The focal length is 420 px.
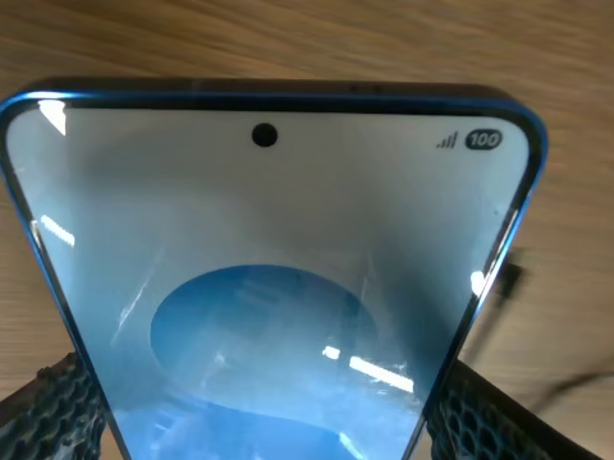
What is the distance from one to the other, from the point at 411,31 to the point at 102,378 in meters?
0.149

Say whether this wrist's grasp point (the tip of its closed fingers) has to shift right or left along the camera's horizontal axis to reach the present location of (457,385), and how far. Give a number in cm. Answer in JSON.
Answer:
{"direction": "right", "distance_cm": 3.8}

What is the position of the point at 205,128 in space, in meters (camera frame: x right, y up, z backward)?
(-0.014, 0.014, -0.056)

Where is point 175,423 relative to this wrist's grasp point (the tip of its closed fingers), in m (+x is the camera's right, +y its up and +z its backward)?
(-0.021, -0.010, 0.003)

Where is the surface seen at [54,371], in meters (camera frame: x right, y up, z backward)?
(-0.049, -0.027, -0.076)

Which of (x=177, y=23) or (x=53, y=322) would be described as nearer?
(x=177, y=23)

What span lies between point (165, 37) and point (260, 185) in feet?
0.321

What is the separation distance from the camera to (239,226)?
0.065 meters

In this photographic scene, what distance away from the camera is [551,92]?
0.603ft

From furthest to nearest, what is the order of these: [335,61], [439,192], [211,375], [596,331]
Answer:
[596,331] > [335,61] > [211,375] > [439,192]

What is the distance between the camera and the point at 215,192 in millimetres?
62

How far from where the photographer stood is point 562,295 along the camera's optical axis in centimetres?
25.3

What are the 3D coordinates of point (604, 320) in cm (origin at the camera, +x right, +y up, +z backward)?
(18.9, -5.7, -27.7)

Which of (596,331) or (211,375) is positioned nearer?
(211,375)

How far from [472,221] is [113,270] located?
0.060 metres

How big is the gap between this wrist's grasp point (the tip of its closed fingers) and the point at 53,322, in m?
0.123

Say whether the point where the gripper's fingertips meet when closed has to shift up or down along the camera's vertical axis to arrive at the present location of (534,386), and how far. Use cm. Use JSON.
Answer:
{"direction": "down", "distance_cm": 7.3}

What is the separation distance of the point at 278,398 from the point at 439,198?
0.179 ft

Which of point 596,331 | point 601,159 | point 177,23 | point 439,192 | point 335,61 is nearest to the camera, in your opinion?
point 439,192

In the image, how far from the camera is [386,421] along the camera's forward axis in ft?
0.313

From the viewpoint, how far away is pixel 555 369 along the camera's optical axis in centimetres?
29.0

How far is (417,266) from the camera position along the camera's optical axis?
0.071m

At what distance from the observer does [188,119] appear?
5.5 cm

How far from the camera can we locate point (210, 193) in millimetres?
62

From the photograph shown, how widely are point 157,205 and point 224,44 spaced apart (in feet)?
0.313

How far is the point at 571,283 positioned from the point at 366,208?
236 mm

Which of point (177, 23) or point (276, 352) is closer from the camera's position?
point (276, 352)
